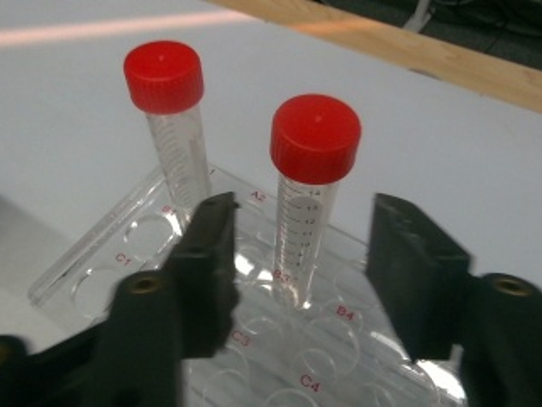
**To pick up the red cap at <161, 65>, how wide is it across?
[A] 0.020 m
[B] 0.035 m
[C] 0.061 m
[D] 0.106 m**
[A] 0.020 m

